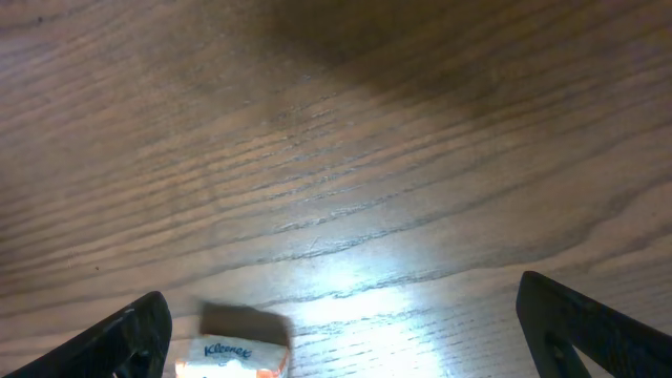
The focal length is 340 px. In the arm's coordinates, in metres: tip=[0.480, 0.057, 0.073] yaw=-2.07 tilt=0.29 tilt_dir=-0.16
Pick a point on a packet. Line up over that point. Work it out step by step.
Packet: at (232, 357)
Where the gripper would land: (349, 231)
Error right in the image ≈ -0.061 m
Error up in the image ≈ -0.068 m
Image right, in the arm's axes = (cos(yaw), sin(yaw)) = (cos(-2.07), sin(-2.07)) = (-0.479, -0.878)
Image up, in the arm's axes = (-sin(yaw), cos(yaw)) = (0.878, -0.479)
Move = error right × image right + error up × image up = -0.061 × (-0.479, -0.878) + (-0.068) × (0.878, -0.479) = (-0.030, 0.086) m
New position = tip + move = (0.480, 0.057) + (-0.030, 0.086) = (0.450, 0.143) m
Distance to move = √((-0.030)² + 0.086²) = 0.091 m
Lined up before moving (within 0.02 m)? 0.091 ≥ 0.02, so no
